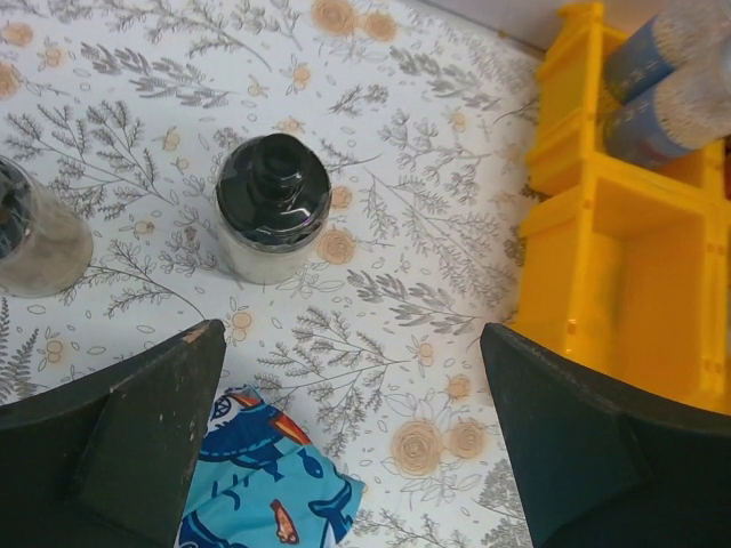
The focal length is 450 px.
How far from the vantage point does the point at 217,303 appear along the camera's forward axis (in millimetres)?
312

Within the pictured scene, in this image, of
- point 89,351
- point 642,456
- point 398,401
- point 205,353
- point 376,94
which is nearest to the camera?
point 642,456

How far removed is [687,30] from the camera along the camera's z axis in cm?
31.3

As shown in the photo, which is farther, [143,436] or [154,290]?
[154,290]

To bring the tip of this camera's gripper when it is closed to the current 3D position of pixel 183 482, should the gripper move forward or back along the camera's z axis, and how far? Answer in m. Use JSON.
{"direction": "back", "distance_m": 0.033}

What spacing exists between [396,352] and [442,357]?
3.7 cm

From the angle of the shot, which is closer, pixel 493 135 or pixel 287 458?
pixel 287 458

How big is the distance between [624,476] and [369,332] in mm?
266

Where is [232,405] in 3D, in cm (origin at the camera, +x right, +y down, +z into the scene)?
(-6.7, 6.9, 24.3)

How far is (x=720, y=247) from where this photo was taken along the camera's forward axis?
33.2 cm

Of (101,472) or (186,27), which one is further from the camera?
(186,27)

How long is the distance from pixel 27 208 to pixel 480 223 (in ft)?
1.011

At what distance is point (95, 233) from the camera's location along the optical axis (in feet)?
0.987

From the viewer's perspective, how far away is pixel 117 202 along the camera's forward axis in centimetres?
30.7

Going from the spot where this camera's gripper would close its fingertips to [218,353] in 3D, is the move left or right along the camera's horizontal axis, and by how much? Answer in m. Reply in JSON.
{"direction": "left", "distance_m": 0.044}

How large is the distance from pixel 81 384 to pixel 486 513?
1.062 feet

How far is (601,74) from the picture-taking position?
1.271ft

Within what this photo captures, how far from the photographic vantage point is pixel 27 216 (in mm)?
213

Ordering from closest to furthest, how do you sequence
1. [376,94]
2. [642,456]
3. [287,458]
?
1. [642,456]
2. [287,458]
3. [376,94]

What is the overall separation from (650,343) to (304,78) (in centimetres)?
34.7

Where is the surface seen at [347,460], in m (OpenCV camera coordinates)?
(-0.006, 0.128, 0.314)

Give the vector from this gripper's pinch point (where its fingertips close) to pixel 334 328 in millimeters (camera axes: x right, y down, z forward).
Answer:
(-15, 19, 179)

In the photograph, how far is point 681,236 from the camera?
0.349 m

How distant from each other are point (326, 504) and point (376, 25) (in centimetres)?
37.2

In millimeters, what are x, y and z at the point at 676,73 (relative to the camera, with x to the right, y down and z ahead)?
(227, -145, 314)

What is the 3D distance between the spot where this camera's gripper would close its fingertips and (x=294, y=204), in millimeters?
90

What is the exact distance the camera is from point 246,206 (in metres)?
0.214
